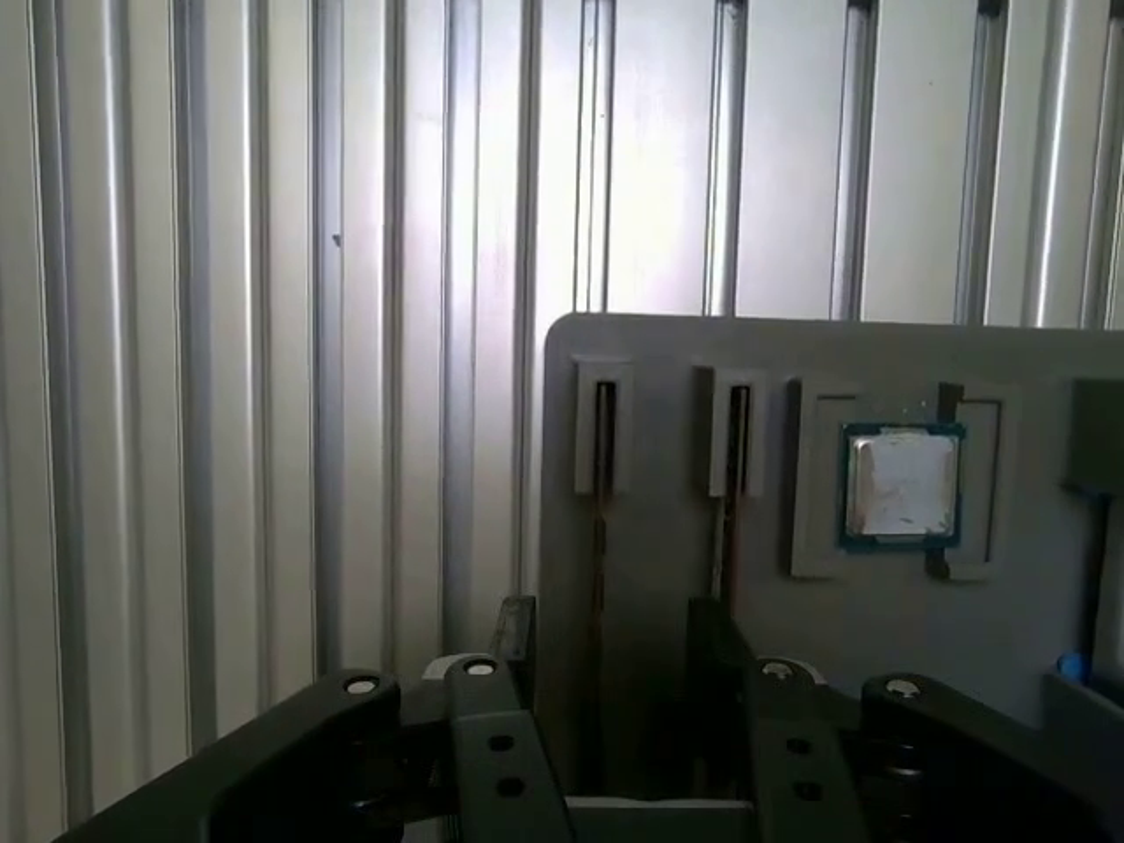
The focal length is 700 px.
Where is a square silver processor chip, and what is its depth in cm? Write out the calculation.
Pixel: (903, 469)
Endpoints: (899, 540), (904, 429)
Size in the image = sqrt((904 - 899)**2 + (540 - 429)**2) = 111 px
Real size ~ 3.2 cm
Depth = focal length * real size / size in the image = 700 * 3.2 / 111 = 20.2 cm
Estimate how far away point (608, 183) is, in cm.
20.6
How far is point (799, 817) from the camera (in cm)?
7.3
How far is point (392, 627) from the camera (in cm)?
21.8
